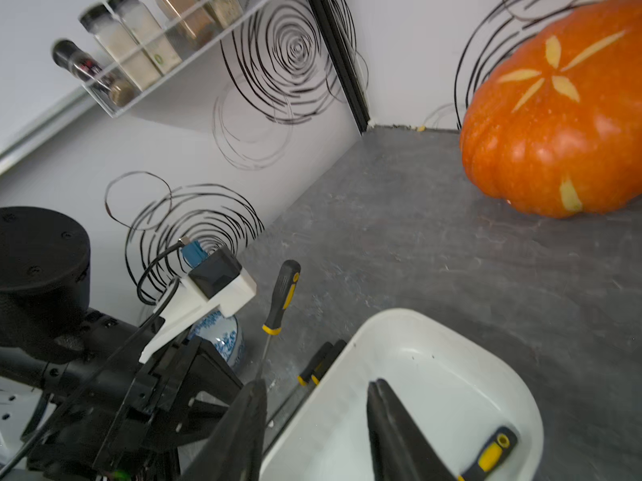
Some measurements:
the spot at pixel (x=323, y=319) z distance from camera:
41.3 centimeters
the spot at pixel (x=569, y=37) z distance from camera:
29.3 centimeters
the spot at pixel (x=111, y=84) z distance from camera:
40.6 centimeters
the spot at pixel (x=49, y=225) z distance from camera:
15.2 centimeters
the spot at pixel (x=569, y=41) z distance from camera:
29.2 centimeters
the spot at pixel (x=510, y=122) z distance from camera:
30.7 centimeters
the spot at pixel (x=599, y=252) depth estimate:
30.1 centimeters
measured distance the spot at pixel (x=323, y=319) to the spot at pixel (x=510, y=122):
33.4 centimeters
